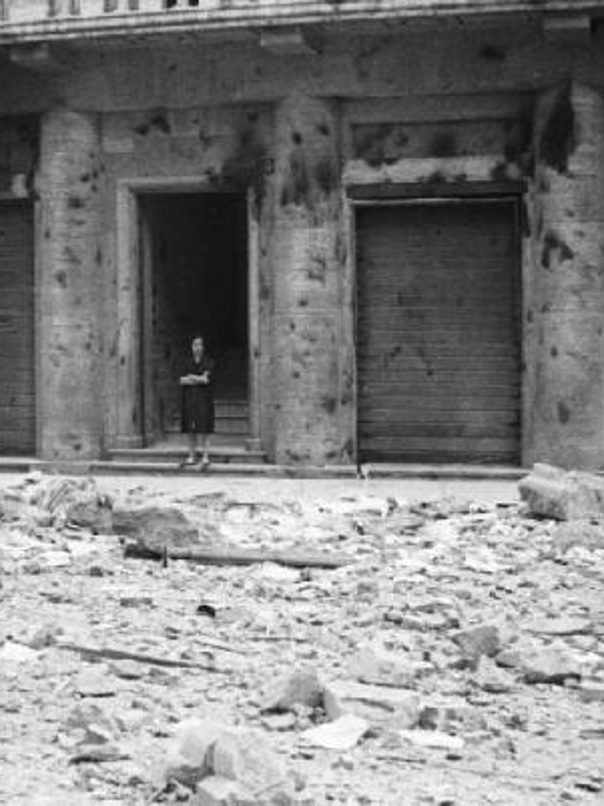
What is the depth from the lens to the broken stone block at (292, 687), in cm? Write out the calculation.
Edges: (262, 693), (323, 686)
Real size parallel to the image plane ~ 28.4 cm
Apparent size = sqrt((323 - 262)**2 + (693 - 686)**2) = 61 px
Focal length ~ 1470 px
Depth = focal length * real size / apparent size = 1470 * 28.4 / 61 = 684.4 cm
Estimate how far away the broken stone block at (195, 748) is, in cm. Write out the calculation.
Edges: (200, 718), (178, 783)
Real size parallel to the image plane ~ 26.2 cm
Apparent size = sqrt((200 - 178)**2 + (783 - 718)**2) = 69 px
Depth = focal length * real size / apparent size = 1470 * 26.2 / 69 = 558.2 cm
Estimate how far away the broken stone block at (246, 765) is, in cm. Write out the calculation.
Edges: (209, 750), (295, 794)
Real size parallel to the image plane ~ 35.5 cm
Apparent size = sqrt((295 - 209)**2 + (794 - 750)**2) = 97 px
Depth = focal length * real size / apparent size = 1470 * 35.5 / 97 = 538.0 cm
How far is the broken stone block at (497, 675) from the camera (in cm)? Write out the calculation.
Edges: (476, 662), (512, 690)
Real size parallel to the image plane ~ 23.4 cm
Apparent size = sqrt((512 - 476)**2 + (690 - 662)**2) = 46 px
Depth = focal length * real size / apparent size = 1470 * 23.4 / 46 = 747.8 cm
